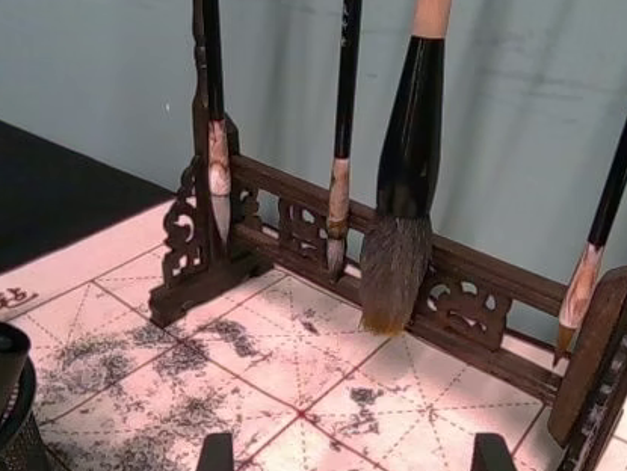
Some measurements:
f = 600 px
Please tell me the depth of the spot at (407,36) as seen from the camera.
14.8 inches

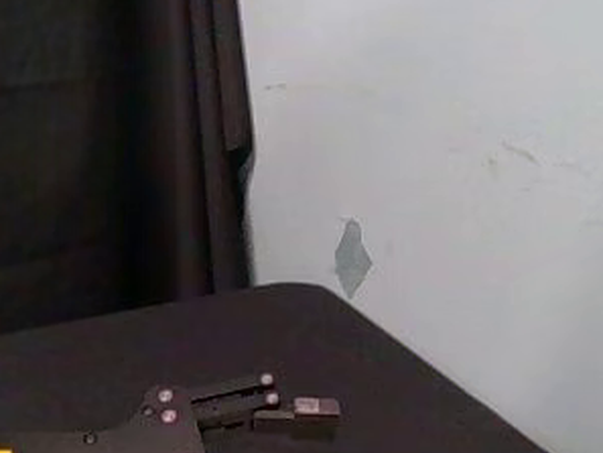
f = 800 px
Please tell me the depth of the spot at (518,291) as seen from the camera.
21.6 inches

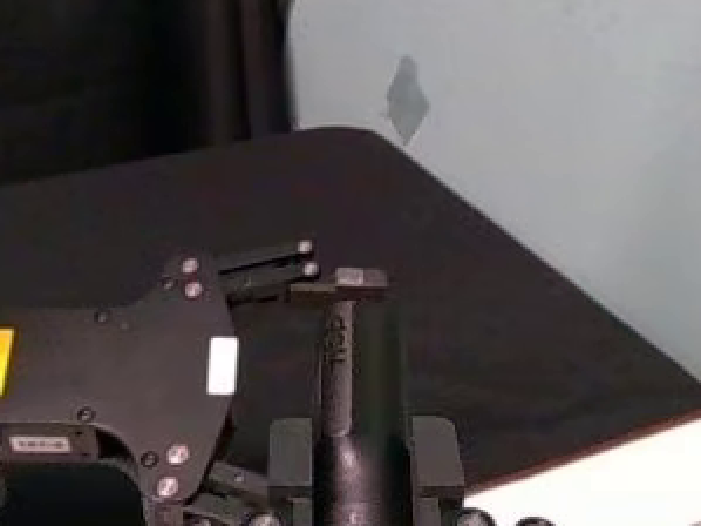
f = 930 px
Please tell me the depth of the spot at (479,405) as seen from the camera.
19.3 inches

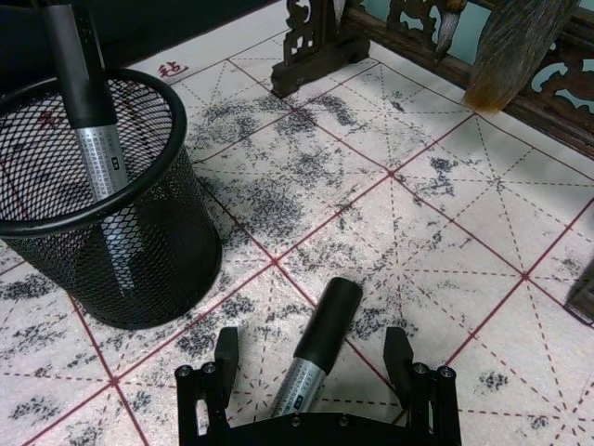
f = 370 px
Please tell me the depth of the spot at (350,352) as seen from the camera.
7.3 inches

